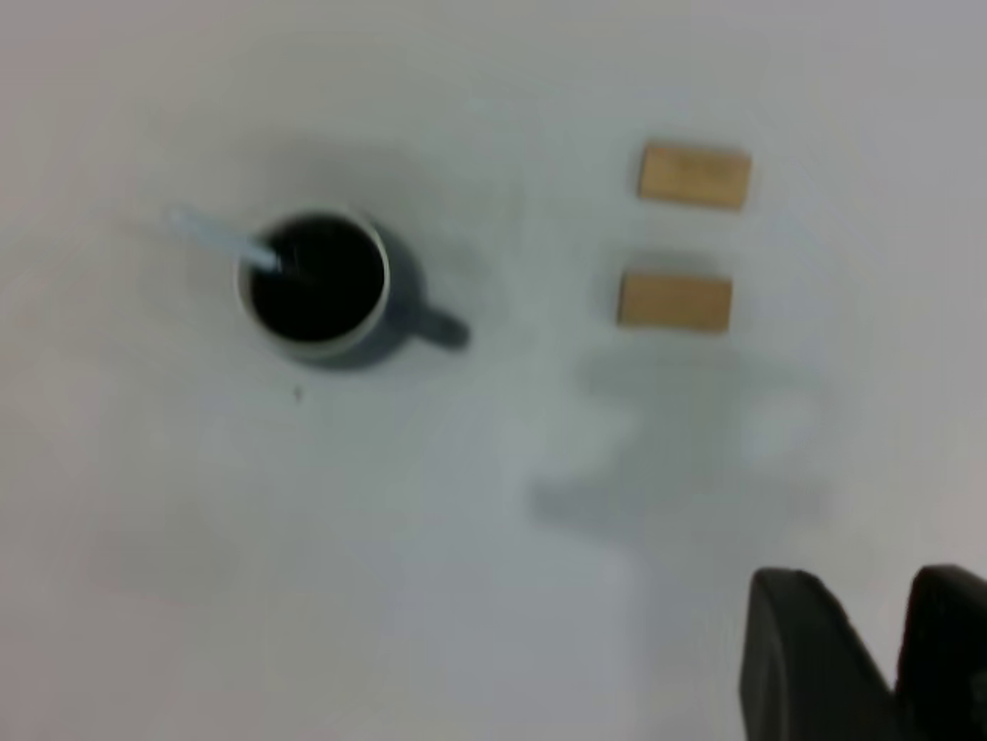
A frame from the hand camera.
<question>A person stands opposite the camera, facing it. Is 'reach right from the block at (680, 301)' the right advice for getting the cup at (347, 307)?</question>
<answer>yes</answer>
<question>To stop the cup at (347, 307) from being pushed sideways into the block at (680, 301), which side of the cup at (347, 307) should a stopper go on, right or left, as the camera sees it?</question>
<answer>right</answer>
